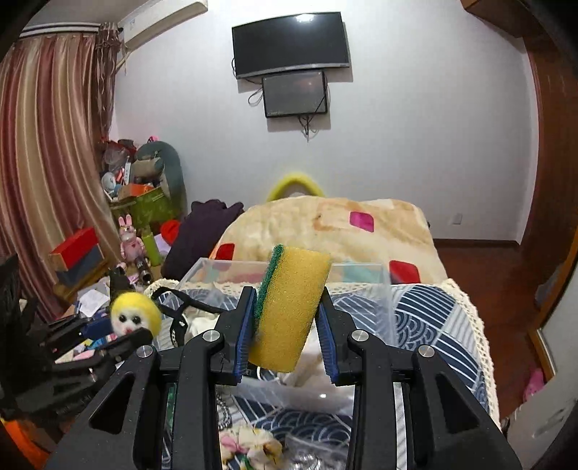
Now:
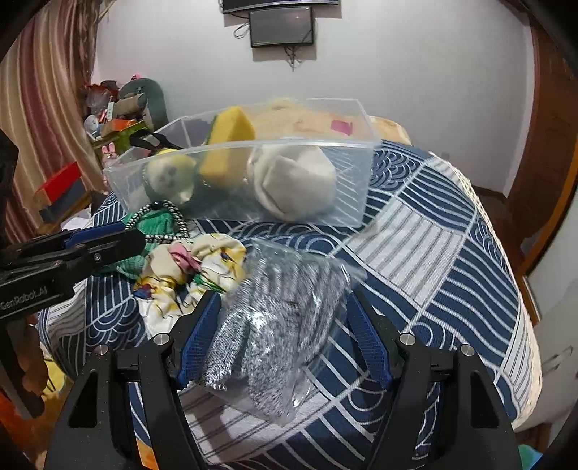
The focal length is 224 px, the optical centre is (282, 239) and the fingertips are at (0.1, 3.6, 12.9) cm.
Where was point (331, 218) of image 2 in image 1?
[350, 409]
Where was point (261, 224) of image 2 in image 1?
[291, 411]
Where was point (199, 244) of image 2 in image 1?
[245, 439]
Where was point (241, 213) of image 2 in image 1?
[275, 398]
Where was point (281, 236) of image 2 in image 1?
[307, 427]
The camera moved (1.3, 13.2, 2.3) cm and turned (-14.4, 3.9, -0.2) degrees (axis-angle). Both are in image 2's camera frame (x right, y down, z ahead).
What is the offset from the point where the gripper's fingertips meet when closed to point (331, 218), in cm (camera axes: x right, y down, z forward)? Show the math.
In image 1: (350, 409)
Lens distortion: too large to triangulate
Estimated depth ≈ 17.0 cm
Right of the camera = (x - centre x) * depth / focal length = (331 - 282) * 17.0 / 224 = 3.7 cm
Down from the camera = (y - centre y) * depth / focal length = (218 - 239) * 17.0 / 224 = -1.6 cm
From the fingertips = (right, down, depth) - fingertips = (3.7, -1.6, 17.0) - (0.1, 3.6, 12.9) = (3.6, -5.2, 4.1) cm
Between the fingers? no
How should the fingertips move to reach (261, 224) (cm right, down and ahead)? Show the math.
In image 1: (291, 411)
Lens distortion: too large to triangulate
Estimated depth ≈ 18.6 cm
Right of the camera = (x - centre x) * depth / focal length = (261 - 282) * 18.6 / 224 = -1.7 cm
Down from the camera = (y - centre y) * depth / focal length = (224 - 239) * 18.6 / 224 = -1.2 cm
From the fingertips = (right, down, depth) - fingertips = (-1.7, -1.2, 18.6) - (0.1, 3.6, 12.9) = (-1.8, -4.8, 5.7) cm
Between the fingers? no
